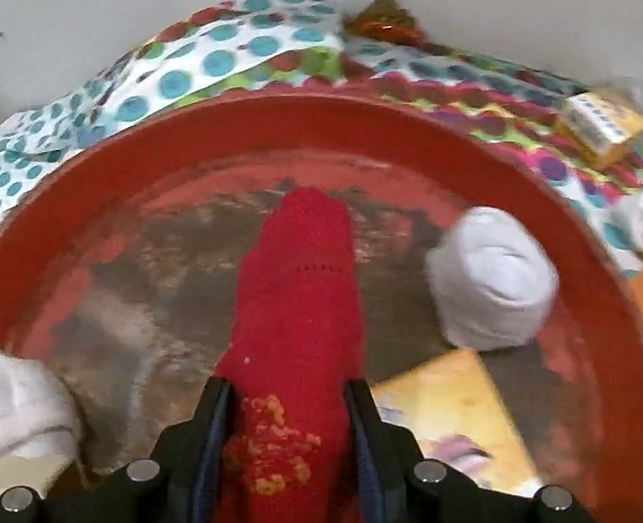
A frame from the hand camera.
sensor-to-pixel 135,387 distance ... 6.5 inches.
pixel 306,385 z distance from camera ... 3.7 inches.
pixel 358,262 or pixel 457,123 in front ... Pixel 358,262.
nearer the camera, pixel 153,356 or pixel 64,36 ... Pixel 153,356.
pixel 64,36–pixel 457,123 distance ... 18.3 inches.
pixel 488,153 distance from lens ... 8.1 inches.
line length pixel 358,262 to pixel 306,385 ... 4.7 inches.
